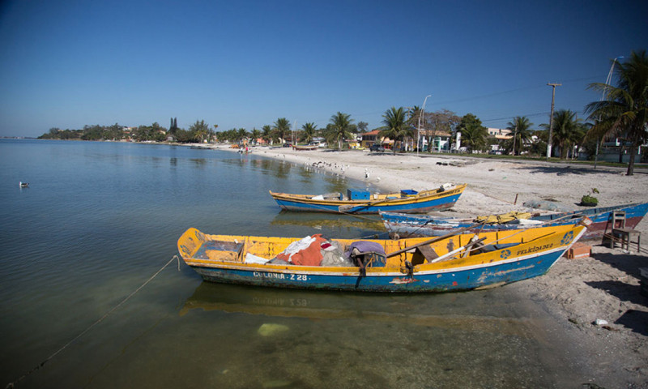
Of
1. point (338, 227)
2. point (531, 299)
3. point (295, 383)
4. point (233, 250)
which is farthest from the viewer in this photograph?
point (338, 227)

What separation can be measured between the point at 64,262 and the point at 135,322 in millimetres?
5675

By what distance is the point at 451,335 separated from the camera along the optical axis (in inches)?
300

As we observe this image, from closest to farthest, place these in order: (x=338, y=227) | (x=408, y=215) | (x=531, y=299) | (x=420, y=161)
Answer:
1. (x=531, y=299)
2. (x=408, y=215)
3. (x=338, y=227)
4. (x=420, y=161)

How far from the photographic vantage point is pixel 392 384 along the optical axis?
615 cm

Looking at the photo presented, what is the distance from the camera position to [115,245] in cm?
1362

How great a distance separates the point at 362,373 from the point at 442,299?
3665 mm

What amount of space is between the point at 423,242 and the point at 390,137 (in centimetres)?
5264

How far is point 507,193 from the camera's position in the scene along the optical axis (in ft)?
70.7

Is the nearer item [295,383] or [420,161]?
[295,383]

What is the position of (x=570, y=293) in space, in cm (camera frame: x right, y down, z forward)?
(625, 251, 847)

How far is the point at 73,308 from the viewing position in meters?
8.91

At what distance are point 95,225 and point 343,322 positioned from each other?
14371 mm

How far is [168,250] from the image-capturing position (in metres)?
13.2

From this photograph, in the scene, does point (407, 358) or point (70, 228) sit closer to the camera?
point (407, 358)

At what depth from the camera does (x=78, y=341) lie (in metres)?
7.62

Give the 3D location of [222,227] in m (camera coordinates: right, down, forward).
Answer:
(-4.99, 1.61, 16.42)

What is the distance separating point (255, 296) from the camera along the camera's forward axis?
9609 mm

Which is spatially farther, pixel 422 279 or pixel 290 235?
pixel 290 235

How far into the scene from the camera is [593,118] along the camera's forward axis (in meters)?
22.6

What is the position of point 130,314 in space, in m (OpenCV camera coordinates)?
(-5.03, 3.13, 8.70)

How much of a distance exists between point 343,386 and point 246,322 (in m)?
3.16

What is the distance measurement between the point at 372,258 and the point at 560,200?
1471 cm
